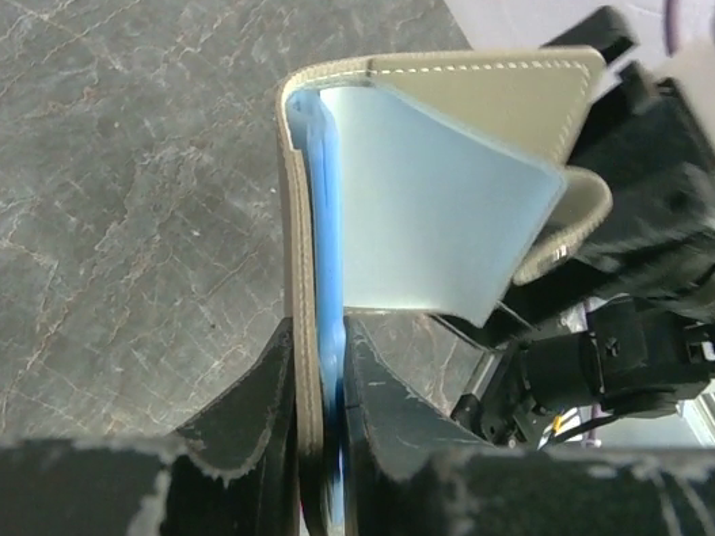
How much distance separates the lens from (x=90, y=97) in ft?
1.039

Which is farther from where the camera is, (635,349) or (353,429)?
(635,349)

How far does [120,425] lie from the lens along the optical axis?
0.279 metres

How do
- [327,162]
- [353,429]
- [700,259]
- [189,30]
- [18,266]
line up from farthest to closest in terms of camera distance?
[189,30] → [18,266] → [700,259] → [327,162] → [353,429]

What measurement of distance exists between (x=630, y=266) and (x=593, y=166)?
1.75 inches

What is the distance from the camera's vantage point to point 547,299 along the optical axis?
220mm

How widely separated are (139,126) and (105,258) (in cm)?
8.6

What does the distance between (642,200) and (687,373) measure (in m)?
0.281

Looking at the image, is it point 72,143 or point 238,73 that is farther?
point 238,73

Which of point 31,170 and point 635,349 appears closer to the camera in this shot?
point 31,170

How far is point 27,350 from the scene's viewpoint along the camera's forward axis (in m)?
0.260

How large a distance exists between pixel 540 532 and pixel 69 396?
280 millimetres

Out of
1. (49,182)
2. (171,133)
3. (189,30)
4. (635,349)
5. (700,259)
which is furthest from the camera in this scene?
(635,349)

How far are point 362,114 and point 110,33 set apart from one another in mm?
273

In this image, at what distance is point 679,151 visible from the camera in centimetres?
20.2

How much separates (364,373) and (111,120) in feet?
0.921

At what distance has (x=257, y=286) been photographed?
36.2cm

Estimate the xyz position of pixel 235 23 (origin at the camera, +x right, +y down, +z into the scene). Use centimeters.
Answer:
(-8.9, -17.6, 41.5)

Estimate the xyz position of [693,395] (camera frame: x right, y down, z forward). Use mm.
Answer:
(248, 94, 445)

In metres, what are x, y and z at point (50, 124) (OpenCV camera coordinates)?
(-0.161, -0.075, 0.296)

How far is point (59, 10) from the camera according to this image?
31.8 centimetres

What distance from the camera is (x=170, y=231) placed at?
1.081ft

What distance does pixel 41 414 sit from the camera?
25.7 centimetres
